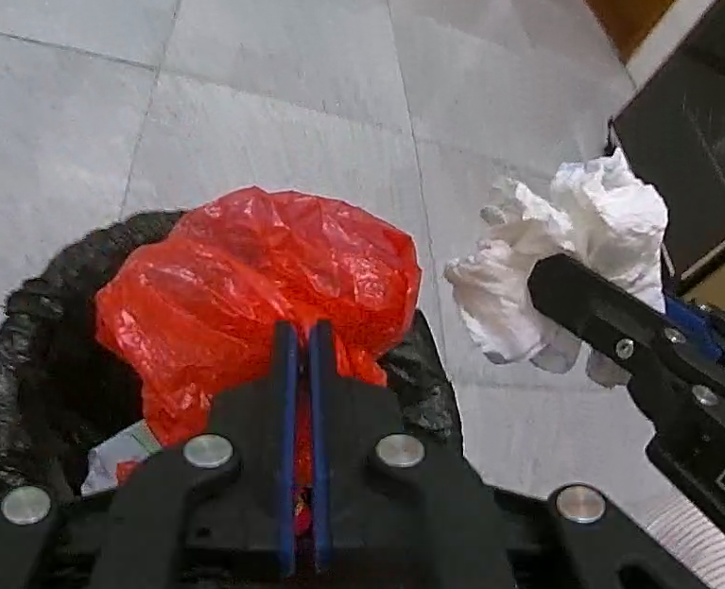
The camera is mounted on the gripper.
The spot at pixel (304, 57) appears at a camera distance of 1047 mm.
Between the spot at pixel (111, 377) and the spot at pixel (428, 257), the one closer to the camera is the spot at pixel (111, 377).
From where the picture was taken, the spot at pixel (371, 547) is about 71 mm away.
